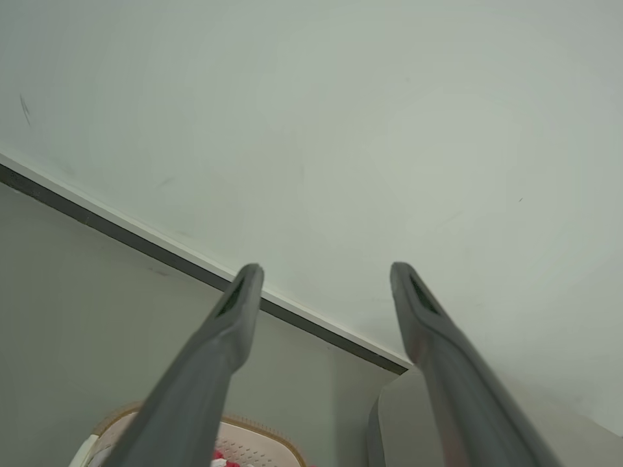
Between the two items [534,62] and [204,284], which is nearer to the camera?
[534,62]

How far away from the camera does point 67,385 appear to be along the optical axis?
0.467 metres

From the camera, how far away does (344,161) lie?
61.7 cm

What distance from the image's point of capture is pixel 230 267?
0.752 metres

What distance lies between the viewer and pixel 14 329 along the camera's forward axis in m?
0.475

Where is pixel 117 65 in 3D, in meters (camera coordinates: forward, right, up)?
(0.535, -0.323, 0.280)

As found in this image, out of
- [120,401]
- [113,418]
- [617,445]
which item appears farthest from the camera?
[617,445]

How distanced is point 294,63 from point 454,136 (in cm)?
31.8

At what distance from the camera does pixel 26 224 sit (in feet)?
1.982

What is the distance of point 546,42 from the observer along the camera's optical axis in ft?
1.669

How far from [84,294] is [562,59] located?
94.3cm

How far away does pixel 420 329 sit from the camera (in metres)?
0.079

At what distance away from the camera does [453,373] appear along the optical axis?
65 mm

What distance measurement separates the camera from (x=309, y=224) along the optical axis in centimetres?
69.1

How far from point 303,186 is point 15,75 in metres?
0.535

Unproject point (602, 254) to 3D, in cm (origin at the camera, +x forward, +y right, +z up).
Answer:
(72.6, 70.6, -5.0)

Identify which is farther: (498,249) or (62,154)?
(498,249)

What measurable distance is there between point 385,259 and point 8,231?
2.474 ft

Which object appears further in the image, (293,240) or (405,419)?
(293,240)

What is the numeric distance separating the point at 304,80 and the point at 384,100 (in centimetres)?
14.4

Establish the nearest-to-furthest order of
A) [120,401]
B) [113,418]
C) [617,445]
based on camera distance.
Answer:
[113,418]
[120,401]
[617,445]

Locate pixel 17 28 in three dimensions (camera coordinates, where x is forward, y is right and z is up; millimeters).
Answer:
(503, -474, 331)

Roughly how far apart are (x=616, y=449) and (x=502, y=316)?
1.161 feet
